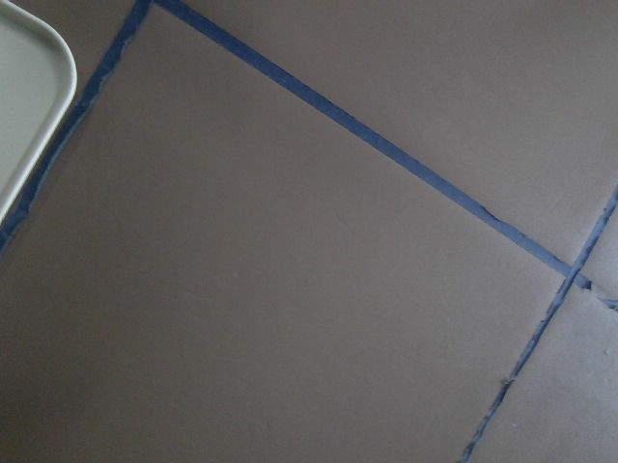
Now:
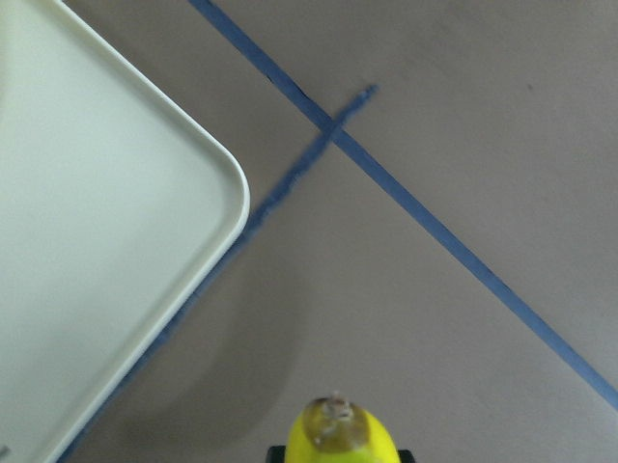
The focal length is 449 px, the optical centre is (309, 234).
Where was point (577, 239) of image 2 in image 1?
[437, 82]
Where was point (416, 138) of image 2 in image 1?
[265, 13]
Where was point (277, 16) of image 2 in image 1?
out of view
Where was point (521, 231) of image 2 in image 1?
[385, 84]
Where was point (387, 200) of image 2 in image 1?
[253, 77]
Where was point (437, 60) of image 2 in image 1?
out of view
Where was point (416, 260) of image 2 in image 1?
[294, 130]
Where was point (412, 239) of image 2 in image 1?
[286, 110]
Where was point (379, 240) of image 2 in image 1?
[254, 117]
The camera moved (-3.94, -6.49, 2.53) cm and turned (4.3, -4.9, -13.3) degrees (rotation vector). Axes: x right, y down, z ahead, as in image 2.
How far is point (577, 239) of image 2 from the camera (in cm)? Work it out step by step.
Same point in image 1: (437, 82)
Lens distortion: small
Corrected for the turn = (437, 82) rotated by (-4.3, 4.9, 13.3) degrees = (505, 152)
Shift in y = 152 - 239 = -87 px
Pixels from centre = 152 - 234 = -82 px
Depth = (focal length * move down - pixels from centre * move ahead) / shift = (449 * (-6.49) - (-82) * 2.53) / (-87) = (-2914.01 - (-207.46)) / (-87) = -2706.55 / (-87) = 31.1 cm
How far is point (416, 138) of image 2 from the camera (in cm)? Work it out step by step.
Same point in image 1: (265, 13)
Lens distortion: small
Corrected for the turn = (265, 13) rotated by (-4.3, 4.9, 13.3) degrees = (350, 54)
Shift in y = 54 - 138 = -84 px
Pixels from centre = 54 - 234 = -180 px
Depth = (focal length * move down - pixels from centre * move ahead) / shift = (449 * (-6.49) - (-180) * 2.53) / (-84) = (-2914.01 - (-455.4)) / (-84) = -2458.61 / (-84) = 29.3 cm
